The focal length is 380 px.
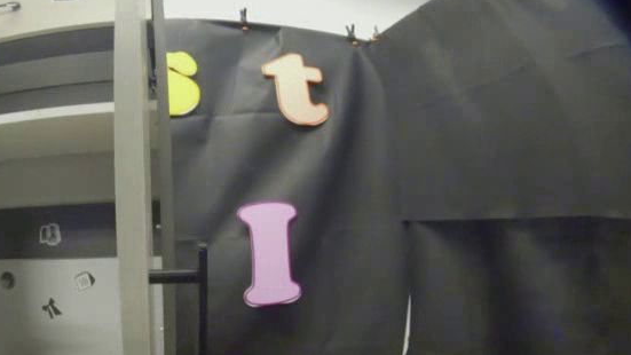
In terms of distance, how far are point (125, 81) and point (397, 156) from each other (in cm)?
112.2

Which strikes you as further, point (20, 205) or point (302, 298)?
point (302, 298)

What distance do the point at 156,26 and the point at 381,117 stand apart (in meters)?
0.932

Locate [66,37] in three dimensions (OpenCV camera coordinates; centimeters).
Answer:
(-33.6, -27.6, 44.2)

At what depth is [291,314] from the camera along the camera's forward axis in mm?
1019

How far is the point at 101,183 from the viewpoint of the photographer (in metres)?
0.680

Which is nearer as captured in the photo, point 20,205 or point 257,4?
point 20,205

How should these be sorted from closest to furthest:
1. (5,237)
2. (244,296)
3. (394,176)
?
(5,237), (244,296), (394,176)

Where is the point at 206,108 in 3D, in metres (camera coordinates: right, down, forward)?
(-0.303, -0.240, 1.051)

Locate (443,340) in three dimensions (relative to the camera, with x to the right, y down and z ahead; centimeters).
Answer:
(44.1, 49.8, 99.0)

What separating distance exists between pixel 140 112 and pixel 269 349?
996 millimetres

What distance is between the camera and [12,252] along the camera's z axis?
57.2cm

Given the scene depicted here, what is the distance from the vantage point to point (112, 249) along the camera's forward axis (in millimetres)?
673

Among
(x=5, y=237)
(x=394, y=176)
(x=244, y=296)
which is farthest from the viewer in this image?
(x=394, y=176)

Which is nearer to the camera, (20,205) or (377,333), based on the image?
(20,205)

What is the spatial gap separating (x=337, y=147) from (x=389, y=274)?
47.5 centimetres

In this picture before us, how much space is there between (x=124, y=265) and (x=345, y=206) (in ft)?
3.311

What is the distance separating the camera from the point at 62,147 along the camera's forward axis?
0.550m

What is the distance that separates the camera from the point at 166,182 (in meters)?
0.409

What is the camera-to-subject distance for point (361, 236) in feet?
3.758

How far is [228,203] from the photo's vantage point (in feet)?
3.287

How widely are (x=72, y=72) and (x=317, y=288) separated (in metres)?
0.912

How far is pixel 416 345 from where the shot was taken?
1085 mm
